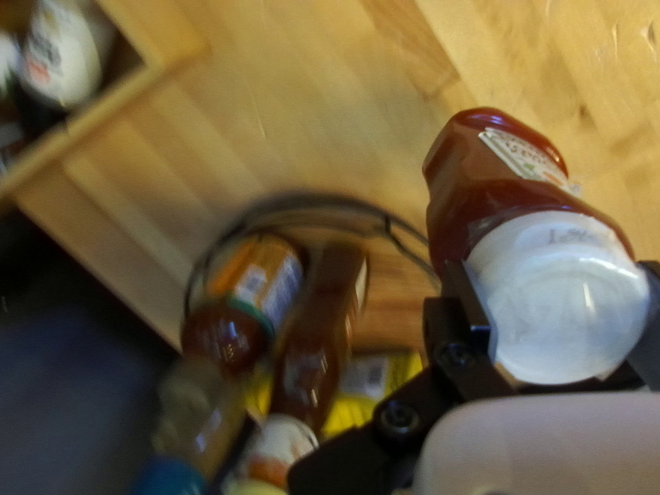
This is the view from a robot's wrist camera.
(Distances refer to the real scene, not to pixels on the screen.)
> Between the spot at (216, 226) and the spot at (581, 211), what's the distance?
The distance of the spot at (216, 226) from the spot at (581, 211) is about 32.5 cm.
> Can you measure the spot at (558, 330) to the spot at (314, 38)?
The direct distance between the spot at (558, 330) and the spot at (314, 38) works out to 25.4 cm.
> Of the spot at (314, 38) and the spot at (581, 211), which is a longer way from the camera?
Between the spot at (314, 38) and the spot at (581, 211), the object deeper in the scene is the spot at (314, 38).
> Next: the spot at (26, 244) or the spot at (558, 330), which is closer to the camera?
Checking the spot at (26, 244) against the spot at (558, 330), the one with less depth is the spot at (558, 330).
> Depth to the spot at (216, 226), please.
The spot at (216, 226) lies at roughly 41.9 cm from the camera.
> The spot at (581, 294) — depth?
The distance from the camera to the spot at (581, 294) is 13.2 cm.
